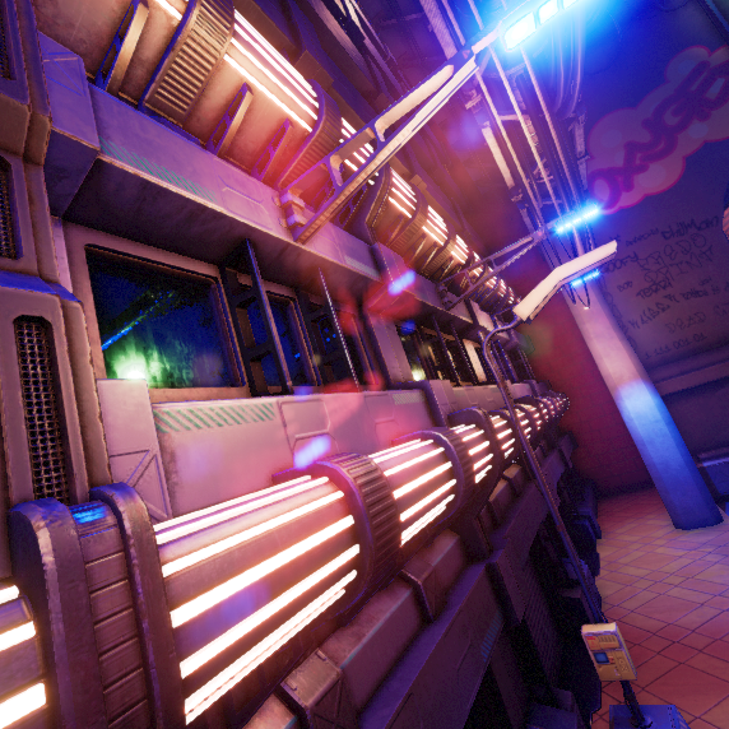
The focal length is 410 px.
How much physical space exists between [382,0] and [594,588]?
49.4 ft

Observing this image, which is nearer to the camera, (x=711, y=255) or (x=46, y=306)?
(x=46, y=306)

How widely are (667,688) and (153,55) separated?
1053 centimetres

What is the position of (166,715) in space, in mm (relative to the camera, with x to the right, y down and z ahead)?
(-602, 1064, 1260)

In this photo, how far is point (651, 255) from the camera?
51.1 ft

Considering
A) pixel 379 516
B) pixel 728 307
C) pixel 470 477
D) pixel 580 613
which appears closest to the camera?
pixel 379 516

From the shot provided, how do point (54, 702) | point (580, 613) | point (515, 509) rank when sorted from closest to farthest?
point (54, 702), point (515, 509), point (580, 613)

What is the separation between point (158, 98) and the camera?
3.77 m

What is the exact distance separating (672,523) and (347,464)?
14.4 metres

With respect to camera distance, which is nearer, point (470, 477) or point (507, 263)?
point (470, 477)

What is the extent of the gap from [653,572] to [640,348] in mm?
8782

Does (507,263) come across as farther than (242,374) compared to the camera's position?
Yes

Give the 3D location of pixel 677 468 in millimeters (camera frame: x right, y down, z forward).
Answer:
(9032, 2987, 11886)

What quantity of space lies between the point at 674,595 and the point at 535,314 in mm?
7812

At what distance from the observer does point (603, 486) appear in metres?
17.9

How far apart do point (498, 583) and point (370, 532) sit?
3.67 meters

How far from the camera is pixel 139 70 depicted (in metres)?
3.59

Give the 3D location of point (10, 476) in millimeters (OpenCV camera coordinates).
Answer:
(-1143, 359, 1322)

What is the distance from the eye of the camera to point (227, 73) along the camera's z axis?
13.2 feet

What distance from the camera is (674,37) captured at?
15377 millimetres

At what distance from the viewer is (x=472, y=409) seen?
5.57 meters

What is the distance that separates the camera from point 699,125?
14947mm

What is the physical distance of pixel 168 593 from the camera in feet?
4.80
